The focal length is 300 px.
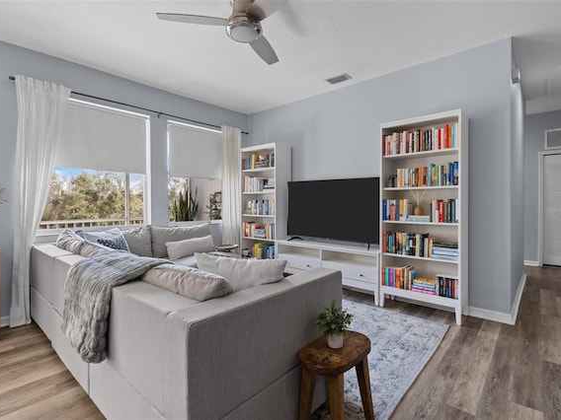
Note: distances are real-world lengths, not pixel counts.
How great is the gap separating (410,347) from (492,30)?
286cm

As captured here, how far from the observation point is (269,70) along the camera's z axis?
140 inches

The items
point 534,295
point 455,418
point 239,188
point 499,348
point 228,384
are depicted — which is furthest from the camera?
point 239,188

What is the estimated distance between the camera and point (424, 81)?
337 cm

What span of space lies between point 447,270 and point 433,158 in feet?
3.97

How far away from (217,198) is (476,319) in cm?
382

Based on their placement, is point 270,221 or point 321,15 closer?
point 321,15

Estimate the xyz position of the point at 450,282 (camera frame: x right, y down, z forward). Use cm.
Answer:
(164, 70, 288)

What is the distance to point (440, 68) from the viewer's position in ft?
10.6

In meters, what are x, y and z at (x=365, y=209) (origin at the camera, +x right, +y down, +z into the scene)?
(1.03, -0.01, 3.62)

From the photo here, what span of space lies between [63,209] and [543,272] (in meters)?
6.81

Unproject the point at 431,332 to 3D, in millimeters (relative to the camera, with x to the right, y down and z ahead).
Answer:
(1316, 1073, 2619)

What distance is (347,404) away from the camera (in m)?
1.70

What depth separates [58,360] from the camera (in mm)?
2235

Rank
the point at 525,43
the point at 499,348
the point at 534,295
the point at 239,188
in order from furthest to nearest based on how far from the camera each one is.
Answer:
the point at 239,188, the point at 534,295, the point at 525,43, the point at 499,348

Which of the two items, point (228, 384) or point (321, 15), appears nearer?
point (228, 384)

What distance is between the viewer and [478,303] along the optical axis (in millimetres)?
3001

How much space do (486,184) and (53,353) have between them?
4.05m

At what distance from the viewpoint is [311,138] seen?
4.44 m

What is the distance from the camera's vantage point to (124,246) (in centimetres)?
326

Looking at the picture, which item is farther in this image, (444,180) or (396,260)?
(396,260)

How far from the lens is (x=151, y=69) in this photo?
11.5ft

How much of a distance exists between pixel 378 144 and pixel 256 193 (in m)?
2.10
